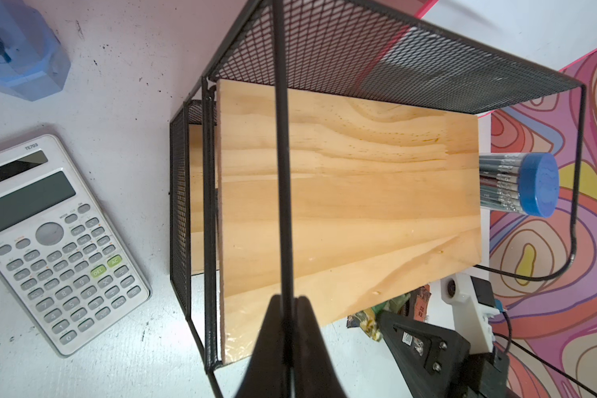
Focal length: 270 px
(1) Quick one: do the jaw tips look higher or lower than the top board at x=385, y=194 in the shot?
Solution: lower
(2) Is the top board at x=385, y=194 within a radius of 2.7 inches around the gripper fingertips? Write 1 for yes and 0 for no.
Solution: 0
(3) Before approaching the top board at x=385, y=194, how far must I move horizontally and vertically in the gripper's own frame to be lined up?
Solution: right: 3.1 inches / down: 1.2 inches
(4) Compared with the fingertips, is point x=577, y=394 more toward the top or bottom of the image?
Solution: bottom
